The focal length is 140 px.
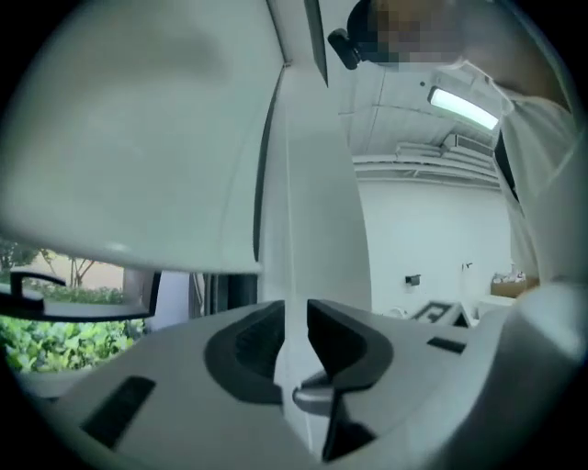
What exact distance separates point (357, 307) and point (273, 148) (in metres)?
0.451

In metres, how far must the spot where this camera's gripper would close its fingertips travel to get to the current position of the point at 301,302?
0.163

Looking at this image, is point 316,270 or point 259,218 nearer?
point 316,270

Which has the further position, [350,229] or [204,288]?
[350,229]

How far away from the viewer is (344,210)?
10.88 inches

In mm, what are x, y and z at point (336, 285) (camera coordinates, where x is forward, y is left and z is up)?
(245, -79, -98)

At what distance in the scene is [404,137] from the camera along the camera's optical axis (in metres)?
1.356

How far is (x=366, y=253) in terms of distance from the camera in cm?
24.6

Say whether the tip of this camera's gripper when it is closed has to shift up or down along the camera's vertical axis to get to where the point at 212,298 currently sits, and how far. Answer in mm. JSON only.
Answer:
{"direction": "down", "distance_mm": 57}

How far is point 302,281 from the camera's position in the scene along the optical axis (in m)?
0.262

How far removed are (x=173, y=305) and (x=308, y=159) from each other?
0.497 metres

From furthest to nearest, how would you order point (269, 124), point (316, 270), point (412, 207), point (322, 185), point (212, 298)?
point (412, 207), point (269, 124), point (322, 185), point (316, 270), point (212, 298)

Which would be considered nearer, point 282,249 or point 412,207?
point 282,249

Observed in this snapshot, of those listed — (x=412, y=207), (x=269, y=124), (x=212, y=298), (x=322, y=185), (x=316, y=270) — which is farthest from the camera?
(x=412, y=207)

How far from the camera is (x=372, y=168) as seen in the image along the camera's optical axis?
63.74 inches

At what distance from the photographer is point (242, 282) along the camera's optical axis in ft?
0.816

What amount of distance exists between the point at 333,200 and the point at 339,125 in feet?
0.860

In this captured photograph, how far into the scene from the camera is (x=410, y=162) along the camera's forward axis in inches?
58.50

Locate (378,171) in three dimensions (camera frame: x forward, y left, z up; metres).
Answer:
(1.787, -1.246, 0.942)

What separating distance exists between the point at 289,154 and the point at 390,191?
6.945 feet

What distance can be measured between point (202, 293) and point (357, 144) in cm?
222.7

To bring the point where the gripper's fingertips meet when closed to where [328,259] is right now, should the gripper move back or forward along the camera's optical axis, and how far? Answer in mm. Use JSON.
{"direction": "forward", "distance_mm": 151}

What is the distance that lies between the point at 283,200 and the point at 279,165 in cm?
10.9

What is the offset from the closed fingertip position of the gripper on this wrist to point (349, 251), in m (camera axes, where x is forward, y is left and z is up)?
(0.145, -0.097, 0.019)

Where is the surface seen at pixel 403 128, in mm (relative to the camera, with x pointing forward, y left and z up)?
(1249, -1407, 1360)

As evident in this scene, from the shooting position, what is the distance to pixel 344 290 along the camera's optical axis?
240mm

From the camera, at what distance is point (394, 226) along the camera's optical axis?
5.564ft
